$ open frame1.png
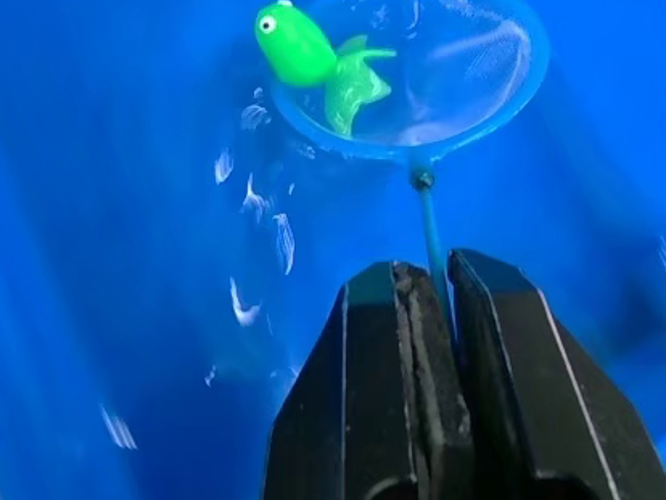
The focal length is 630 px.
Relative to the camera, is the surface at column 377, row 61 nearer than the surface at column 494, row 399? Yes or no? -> No
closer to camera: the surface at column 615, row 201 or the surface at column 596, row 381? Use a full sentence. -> Between the surface at column 615, row 201 and the surface at column 596, row 381, the one closer to the camera is the surface at column 596, row 381.
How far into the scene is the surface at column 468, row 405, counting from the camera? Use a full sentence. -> The surface at column 468, row 405 sits 2.8 inches from the camera.
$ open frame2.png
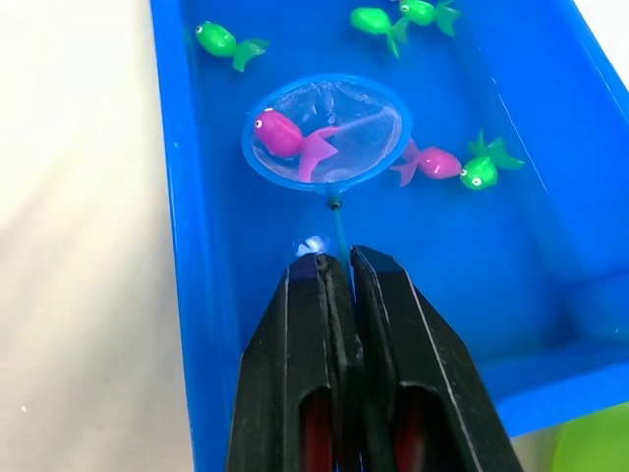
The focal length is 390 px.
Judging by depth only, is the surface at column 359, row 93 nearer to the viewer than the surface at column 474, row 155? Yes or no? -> Yes
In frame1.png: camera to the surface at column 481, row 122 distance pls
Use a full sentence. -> Looking through the camera, the surface at column 481, row 122 is about 5.9 inches away.
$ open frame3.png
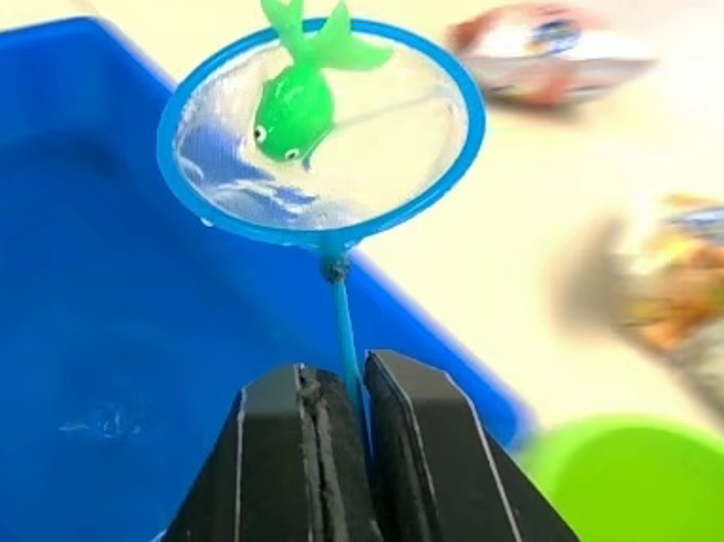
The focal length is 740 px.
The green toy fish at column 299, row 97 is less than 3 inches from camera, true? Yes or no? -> No
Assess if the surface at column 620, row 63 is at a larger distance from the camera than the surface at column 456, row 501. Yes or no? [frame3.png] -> Yes
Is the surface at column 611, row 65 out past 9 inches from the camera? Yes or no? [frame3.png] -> Yes
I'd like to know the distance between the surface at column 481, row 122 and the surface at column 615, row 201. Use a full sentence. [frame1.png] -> Going straight from the surface at column 481, row 122 to the surface at column 615, row 201 covers 3.1 inches.
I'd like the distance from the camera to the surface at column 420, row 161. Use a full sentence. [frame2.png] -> The distance between the camera and the surface at column 420, row 161 comes out to 8.1 inches.
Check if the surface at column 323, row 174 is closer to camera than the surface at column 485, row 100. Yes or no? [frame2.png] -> Yes
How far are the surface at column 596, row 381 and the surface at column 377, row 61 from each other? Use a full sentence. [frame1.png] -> The real-world distance between the surface at column 596, row 381 and the surface at column 377, row 61 is approximately 5.2 inches.
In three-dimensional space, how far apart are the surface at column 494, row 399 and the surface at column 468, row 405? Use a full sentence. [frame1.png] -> The distance of the surface at column 494, row 399 from the surface at column 468, row 405 is about 0.3 inches.
